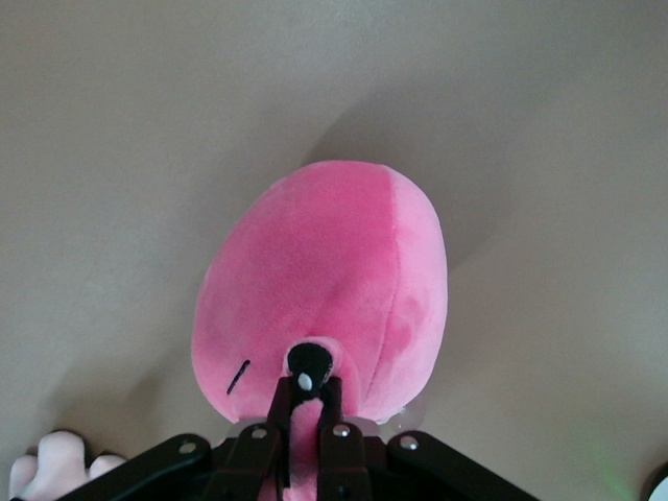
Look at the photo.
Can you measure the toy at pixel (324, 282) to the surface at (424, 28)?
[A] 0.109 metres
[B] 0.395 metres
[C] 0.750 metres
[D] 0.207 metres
D
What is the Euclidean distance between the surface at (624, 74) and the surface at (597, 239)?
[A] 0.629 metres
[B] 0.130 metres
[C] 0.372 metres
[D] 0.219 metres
B
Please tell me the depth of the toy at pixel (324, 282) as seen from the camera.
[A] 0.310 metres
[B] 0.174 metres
B
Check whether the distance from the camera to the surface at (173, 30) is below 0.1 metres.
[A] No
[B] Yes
A
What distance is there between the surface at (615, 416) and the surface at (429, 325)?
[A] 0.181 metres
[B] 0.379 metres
B
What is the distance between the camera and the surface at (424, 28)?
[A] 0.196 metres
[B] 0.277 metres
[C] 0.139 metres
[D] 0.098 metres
B
